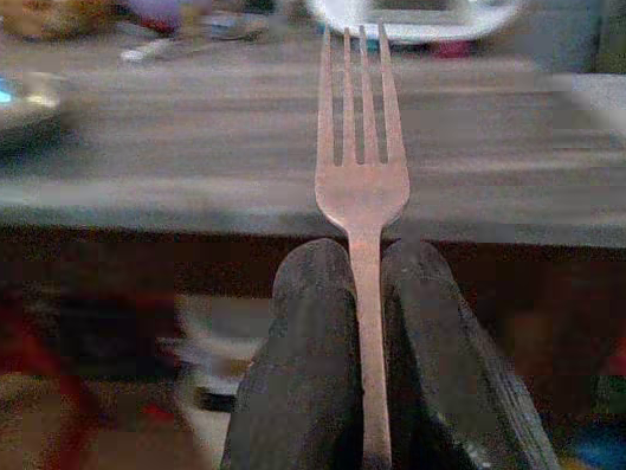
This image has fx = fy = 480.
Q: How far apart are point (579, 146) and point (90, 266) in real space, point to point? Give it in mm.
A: 342
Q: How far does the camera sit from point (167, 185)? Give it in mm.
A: 300
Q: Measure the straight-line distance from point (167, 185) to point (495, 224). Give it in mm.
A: 196
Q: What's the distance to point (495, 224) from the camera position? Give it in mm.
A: 257
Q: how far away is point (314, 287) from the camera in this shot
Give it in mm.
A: 77
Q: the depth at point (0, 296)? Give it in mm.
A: 777
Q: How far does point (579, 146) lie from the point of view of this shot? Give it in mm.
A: 331
